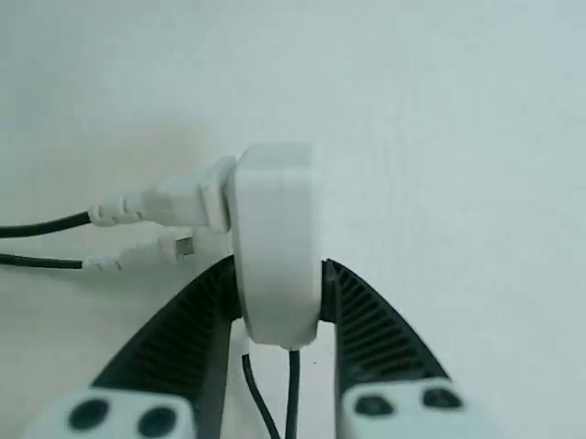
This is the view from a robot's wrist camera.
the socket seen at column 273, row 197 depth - 4 inches
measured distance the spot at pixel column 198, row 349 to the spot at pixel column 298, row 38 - 7 inches
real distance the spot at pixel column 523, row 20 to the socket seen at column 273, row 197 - 8 inches
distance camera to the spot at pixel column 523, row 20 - 9 inches
